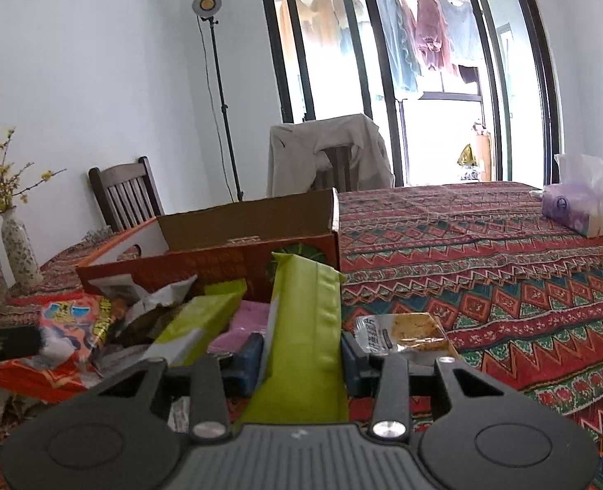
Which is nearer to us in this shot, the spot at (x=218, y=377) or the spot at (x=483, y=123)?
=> the spot at (x=218, y=377)
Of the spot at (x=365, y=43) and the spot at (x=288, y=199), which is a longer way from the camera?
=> the spot at (x=365, y=43)
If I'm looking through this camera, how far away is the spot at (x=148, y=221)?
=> 48.9 centimeters
